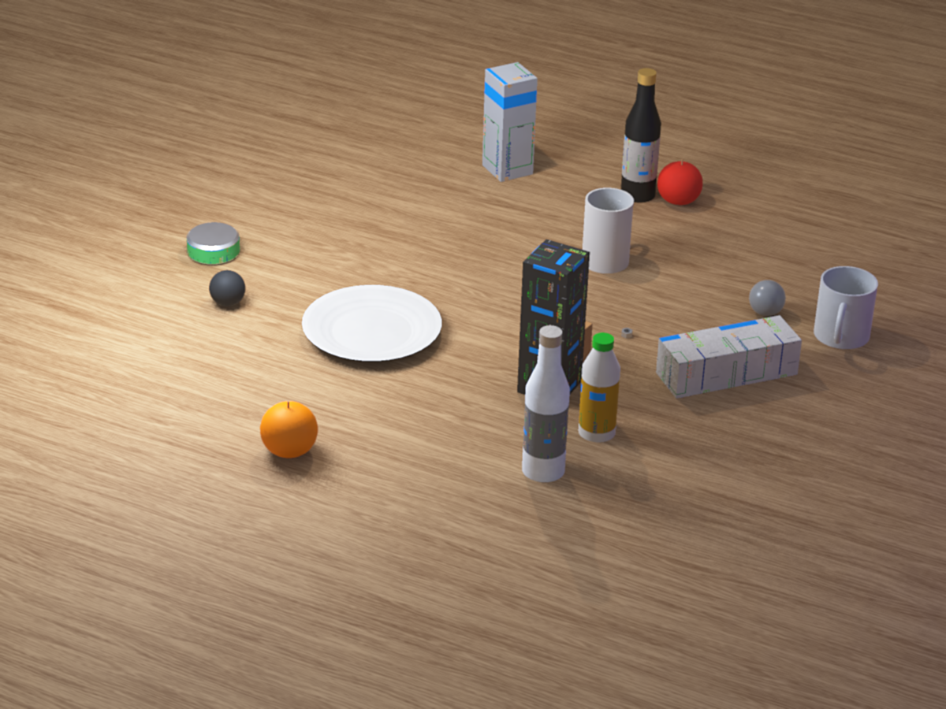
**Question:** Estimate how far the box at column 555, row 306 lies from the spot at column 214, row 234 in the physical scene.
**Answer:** 0.68 m

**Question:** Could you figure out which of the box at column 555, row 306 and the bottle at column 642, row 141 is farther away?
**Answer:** the bottle

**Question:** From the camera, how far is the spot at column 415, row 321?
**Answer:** 3.30 m

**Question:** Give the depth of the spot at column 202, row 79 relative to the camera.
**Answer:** 3.98 m

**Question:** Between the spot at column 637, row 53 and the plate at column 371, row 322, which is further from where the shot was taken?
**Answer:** the spot at column 637, row 53

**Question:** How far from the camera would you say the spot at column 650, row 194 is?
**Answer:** 3.64 m

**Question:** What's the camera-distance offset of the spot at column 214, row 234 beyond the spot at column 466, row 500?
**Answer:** 0.51 m

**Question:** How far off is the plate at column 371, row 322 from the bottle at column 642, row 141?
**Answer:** 0.60 m

